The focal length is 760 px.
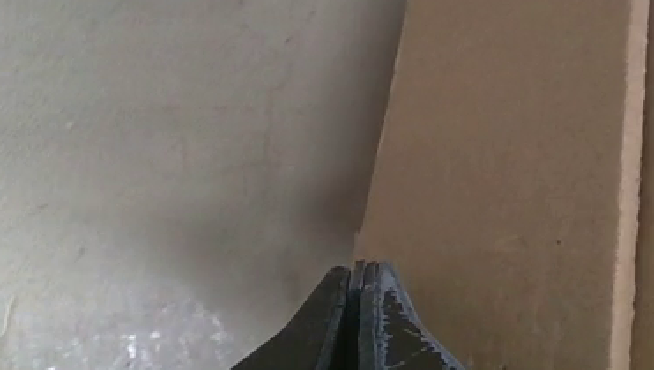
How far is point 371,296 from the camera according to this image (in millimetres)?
128

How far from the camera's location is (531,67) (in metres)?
0.167

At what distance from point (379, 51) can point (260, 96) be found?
0.152ft

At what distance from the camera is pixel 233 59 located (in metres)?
0.236

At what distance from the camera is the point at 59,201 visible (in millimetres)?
220

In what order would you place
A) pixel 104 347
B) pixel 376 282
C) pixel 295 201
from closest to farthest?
1. pixel 376 282
2. pixel 104 347
3. pixel 295 201

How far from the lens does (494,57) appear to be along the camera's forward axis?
0.176 m

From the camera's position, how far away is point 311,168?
0.255m

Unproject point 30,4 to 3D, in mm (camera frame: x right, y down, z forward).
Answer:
(-78, -48, 207)

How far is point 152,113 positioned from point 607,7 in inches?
5.21

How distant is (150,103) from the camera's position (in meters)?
0.226

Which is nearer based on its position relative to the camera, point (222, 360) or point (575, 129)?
point (575, 129)

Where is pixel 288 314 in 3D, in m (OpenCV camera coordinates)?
(-0.012, 0.044, 0.262)

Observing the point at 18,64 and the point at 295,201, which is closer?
the point at 18,64

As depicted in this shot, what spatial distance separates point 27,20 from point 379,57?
0.363ft

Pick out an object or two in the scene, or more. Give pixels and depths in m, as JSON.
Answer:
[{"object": "box", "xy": [563, 125], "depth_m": 0.158}]

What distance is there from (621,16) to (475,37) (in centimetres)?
3.7

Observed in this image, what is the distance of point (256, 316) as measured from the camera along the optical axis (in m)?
0.256
